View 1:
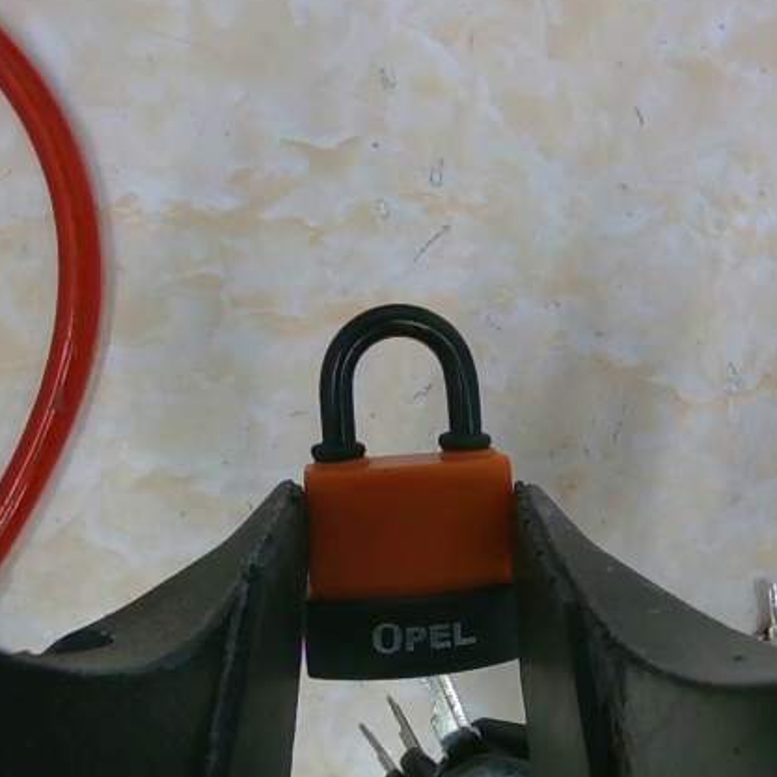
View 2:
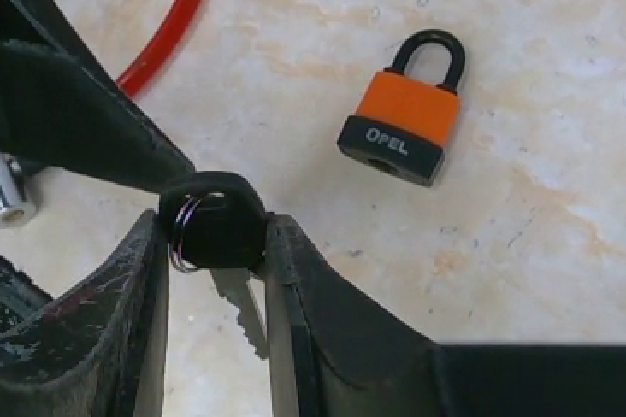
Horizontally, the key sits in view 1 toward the right.
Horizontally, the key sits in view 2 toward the left.
